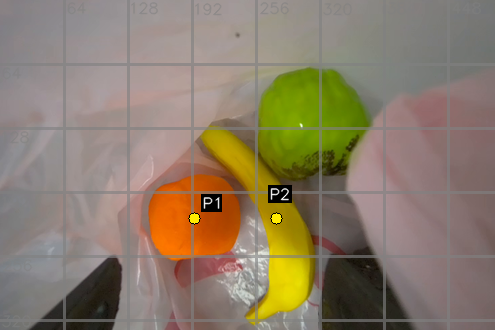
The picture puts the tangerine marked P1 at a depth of 0.154 m.
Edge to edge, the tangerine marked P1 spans 0.068 m.
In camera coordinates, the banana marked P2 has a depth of 0.170 m.
